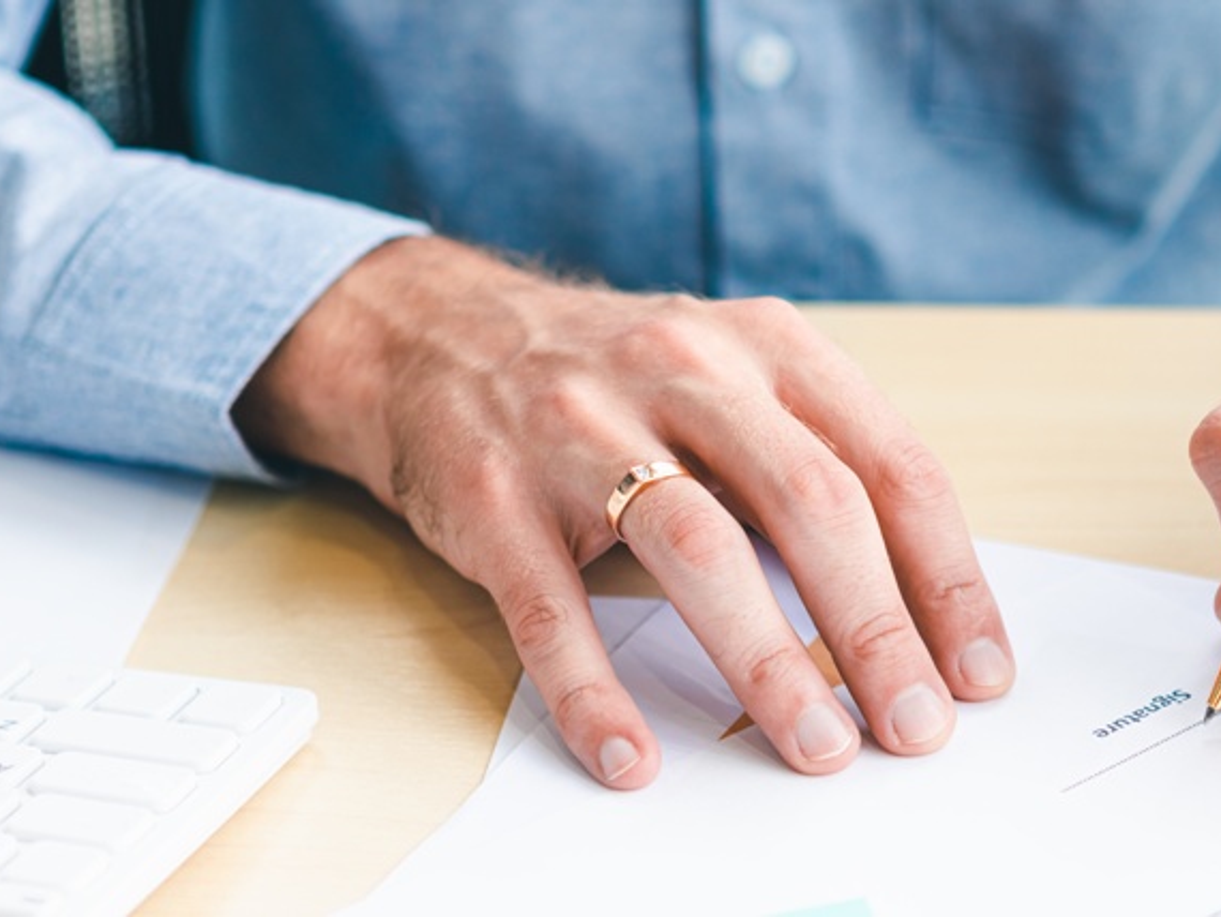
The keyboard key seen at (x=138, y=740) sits 0.559 m from the camera.
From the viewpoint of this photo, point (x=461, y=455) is 0.644 m away.
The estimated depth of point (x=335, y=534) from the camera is 0.693 m.
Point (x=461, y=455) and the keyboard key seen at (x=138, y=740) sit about 0.123 m from each other.
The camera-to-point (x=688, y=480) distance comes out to 0.605 m.
